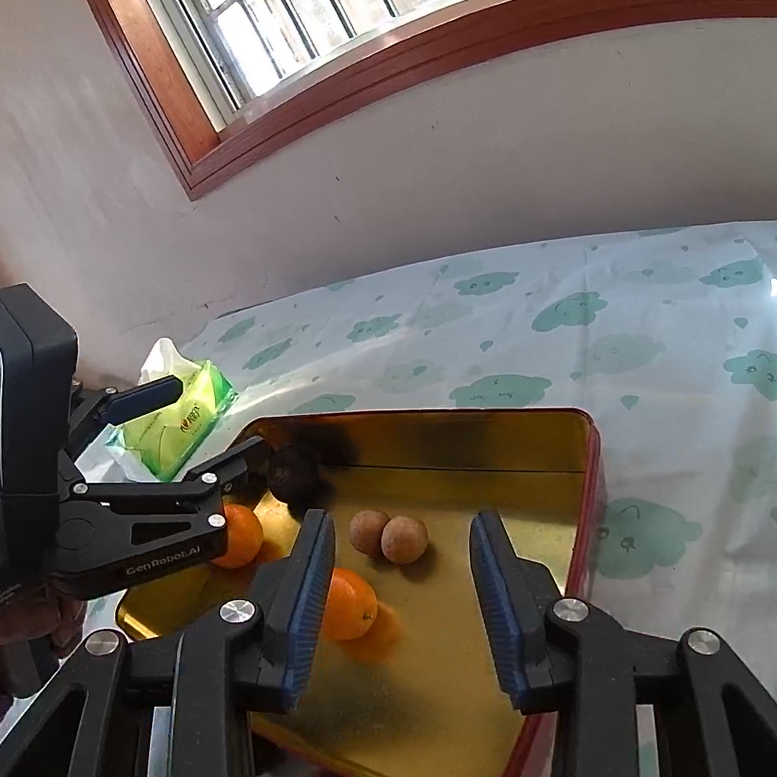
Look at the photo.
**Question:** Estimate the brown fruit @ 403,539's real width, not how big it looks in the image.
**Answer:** 2.4cm

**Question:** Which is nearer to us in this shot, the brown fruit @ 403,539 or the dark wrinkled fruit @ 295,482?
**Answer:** The brown fruit

